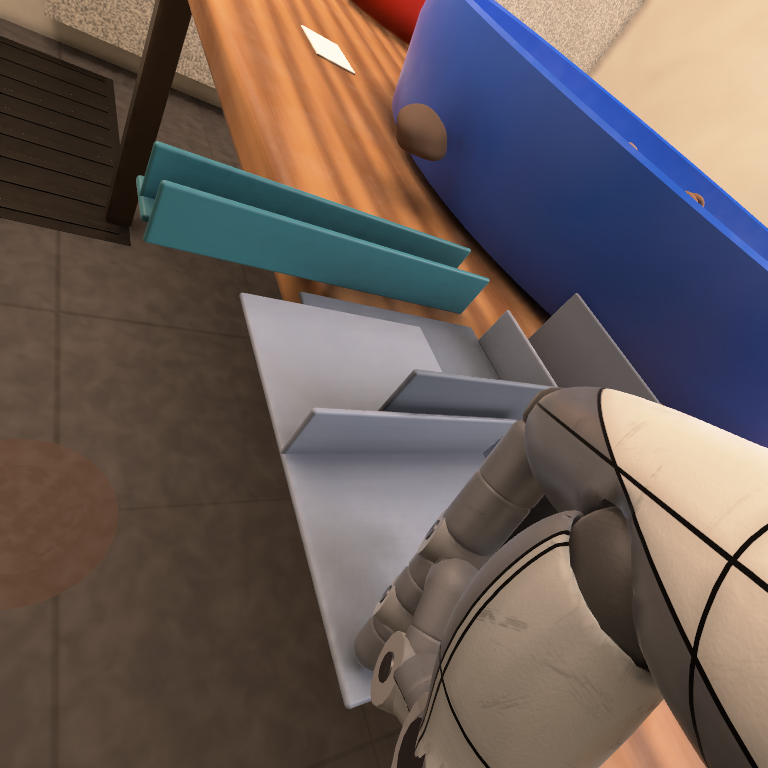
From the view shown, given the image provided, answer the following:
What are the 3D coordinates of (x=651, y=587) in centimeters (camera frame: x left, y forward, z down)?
(-3.5, 6.7, 2.6)

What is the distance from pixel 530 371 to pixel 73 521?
0.808m

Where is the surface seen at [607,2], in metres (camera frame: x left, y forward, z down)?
(-0.914, 2.116, -1.560)

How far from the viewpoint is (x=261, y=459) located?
109.8cm

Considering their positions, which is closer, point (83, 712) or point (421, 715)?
point (421, 715)

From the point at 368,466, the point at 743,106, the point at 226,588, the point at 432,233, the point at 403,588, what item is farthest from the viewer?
the point at 743,106

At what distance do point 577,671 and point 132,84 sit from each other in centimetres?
221.9

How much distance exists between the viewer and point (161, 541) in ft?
2.896

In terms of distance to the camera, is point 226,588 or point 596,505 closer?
point 596,505

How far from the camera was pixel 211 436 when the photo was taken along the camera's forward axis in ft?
3.503

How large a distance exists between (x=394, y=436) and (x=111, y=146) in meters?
1.650

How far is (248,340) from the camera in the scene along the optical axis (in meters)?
1.304

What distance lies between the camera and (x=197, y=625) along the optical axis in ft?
2.726

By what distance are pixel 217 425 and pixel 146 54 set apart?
0.765 metres

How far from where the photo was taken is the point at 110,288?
117.1 centimetres

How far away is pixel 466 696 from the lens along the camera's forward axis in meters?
0.084

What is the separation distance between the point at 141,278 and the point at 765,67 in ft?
7.083

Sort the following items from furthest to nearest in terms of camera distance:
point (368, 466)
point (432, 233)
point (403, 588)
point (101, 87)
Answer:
point (101, 87) → point (432, 233) → point (368, 466) → point (403, 588)

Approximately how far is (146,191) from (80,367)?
882mm

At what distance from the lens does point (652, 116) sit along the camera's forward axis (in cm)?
210.1

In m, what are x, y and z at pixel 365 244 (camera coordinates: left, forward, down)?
(0.011, 0.298, -0.080)

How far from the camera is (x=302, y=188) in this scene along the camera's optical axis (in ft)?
1.233

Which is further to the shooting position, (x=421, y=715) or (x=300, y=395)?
(x=300, y=395)
